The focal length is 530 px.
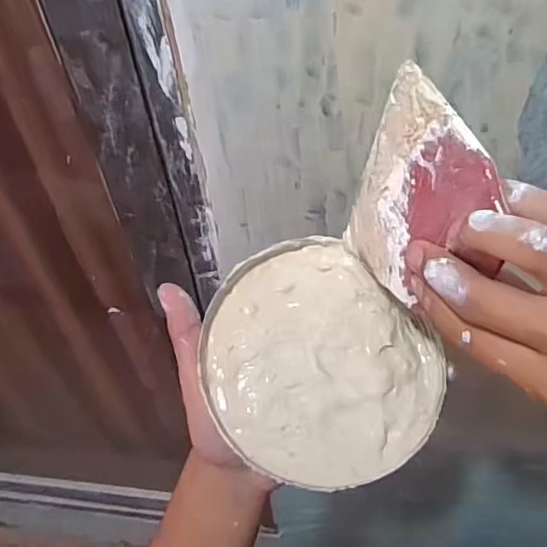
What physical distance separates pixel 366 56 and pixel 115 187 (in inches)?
11.80

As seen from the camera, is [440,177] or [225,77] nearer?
[440,177]

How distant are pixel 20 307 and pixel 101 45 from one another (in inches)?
36.36

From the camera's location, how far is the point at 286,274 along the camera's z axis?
1.135 feet

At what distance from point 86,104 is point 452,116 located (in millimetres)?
378

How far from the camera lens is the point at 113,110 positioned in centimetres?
50.5

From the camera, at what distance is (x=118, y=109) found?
1.654ft

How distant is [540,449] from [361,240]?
66.3 cm

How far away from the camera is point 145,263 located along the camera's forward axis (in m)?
0.638

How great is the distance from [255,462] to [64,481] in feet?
3.901

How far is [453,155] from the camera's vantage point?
0.247 metres

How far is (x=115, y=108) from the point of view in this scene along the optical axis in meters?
0.504

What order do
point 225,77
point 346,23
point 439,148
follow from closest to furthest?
point 439,148, point 346,23, point 225,77

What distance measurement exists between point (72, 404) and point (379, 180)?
1262 millimetres

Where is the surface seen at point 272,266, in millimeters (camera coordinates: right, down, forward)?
(-1, -4, 347)

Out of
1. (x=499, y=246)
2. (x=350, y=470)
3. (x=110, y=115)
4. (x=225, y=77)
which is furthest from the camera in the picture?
(x=110, y=115)

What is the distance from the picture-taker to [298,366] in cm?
32.9

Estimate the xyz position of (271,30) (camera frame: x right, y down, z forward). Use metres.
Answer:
(-0.002, -0.194, 0.426)

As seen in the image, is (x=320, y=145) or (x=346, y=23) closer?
(x=346, y=23)

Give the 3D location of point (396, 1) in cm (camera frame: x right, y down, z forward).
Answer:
(9.1, -20.2, 39.6)

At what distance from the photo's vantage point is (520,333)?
0.223 metres

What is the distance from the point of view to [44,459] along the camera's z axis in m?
1.335

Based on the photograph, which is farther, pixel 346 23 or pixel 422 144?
pixel 346 23
